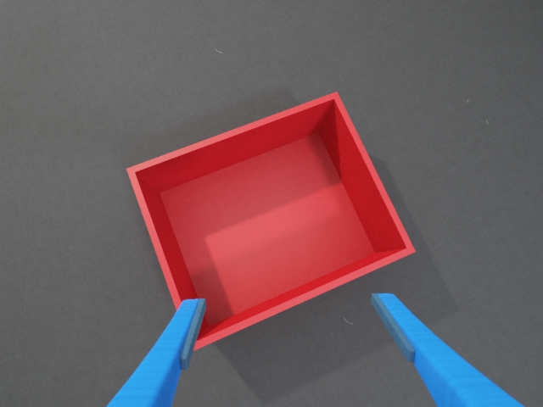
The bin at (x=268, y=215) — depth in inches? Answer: 15.9 inches.
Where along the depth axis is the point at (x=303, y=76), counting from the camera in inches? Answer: 17.7 inches.
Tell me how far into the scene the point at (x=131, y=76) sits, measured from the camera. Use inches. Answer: 17.2 inches.
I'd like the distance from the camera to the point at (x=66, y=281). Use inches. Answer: 15.0 inches.
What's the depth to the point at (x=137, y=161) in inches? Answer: 16.3 inches.
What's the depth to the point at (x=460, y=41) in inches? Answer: 18.6 inches.
